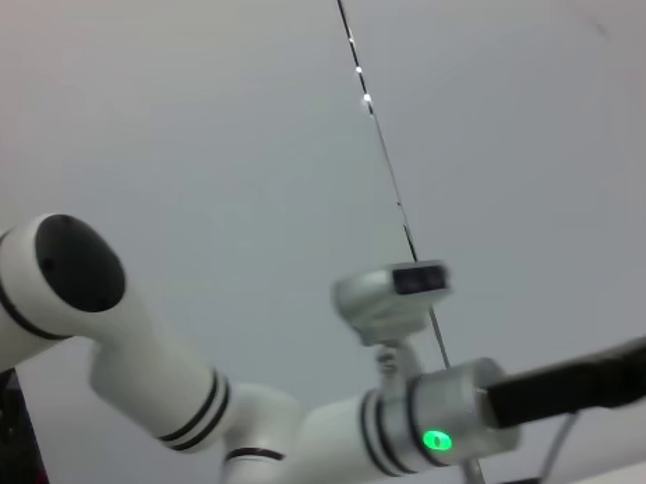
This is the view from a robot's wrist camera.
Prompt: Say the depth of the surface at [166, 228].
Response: 839 millimeters

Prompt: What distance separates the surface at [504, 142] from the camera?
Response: 825 millimeters

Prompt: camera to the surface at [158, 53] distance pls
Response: 843 millimeters

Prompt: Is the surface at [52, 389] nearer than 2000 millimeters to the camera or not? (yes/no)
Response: Yes

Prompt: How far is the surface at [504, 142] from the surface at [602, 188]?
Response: 104 millimeters

